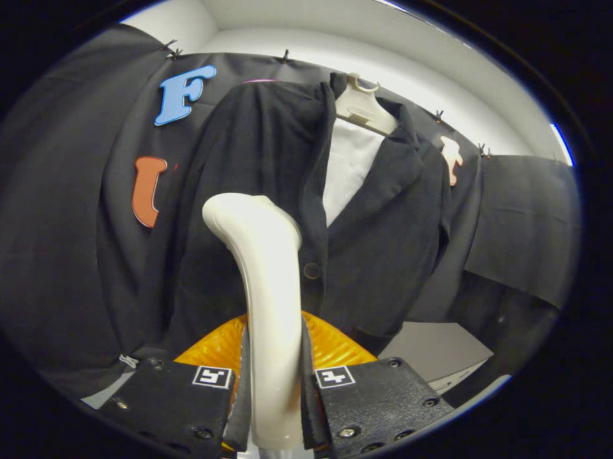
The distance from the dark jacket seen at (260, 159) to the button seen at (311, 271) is one hundred sixty-one millimetres.
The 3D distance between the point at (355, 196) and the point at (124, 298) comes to one thousand forty-three millimetres.
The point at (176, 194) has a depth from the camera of two hundred thirty-five millimetres.
